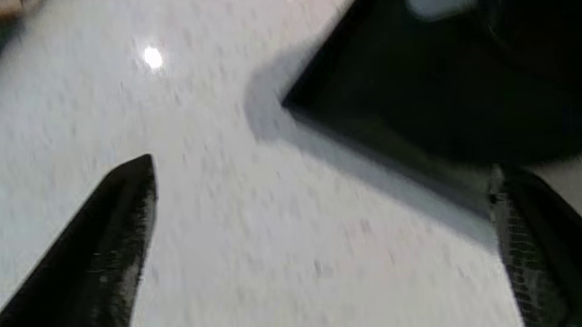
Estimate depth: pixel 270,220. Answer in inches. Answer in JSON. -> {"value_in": 10.2}
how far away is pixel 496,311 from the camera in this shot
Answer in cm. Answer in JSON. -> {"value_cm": 23.0}
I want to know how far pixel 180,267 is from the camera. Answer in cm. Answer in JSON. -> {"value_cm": 25.6}
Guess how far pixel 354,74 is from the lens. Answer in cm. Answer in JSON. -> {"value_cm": 27.4}
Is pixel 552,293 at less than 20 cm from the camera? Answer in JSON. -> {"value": true}
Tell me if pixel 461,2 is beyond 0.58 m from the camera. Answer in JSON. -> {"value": false}
